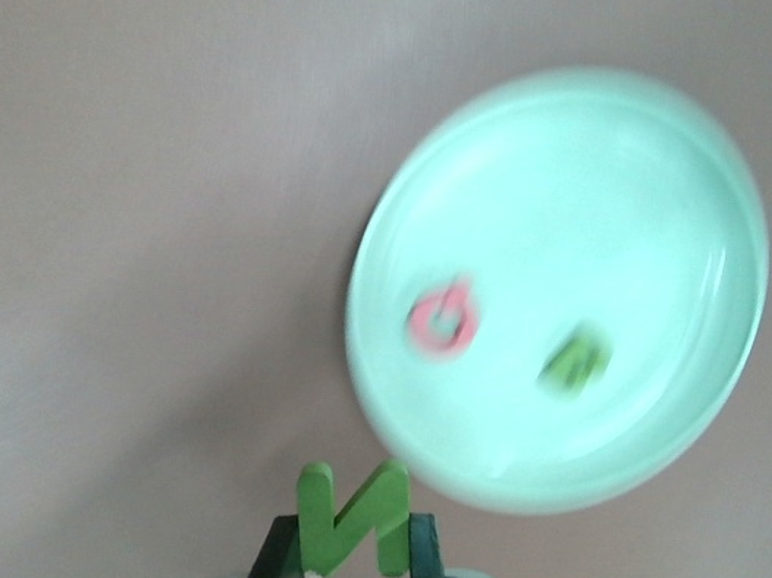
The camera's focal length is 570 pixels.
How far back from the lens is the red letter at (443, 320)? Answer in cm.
approx. 27.3 cm
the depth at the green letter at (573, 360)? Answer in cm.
approx. 28.6 cm
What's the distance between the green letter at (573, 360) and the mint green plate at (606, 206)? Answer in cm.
approx. 7.7 cm
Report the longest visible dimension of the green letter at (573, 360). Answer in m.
approx. 0.035 m
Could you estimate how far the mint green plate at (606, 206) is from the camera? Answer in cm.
approx. 26.9 cm
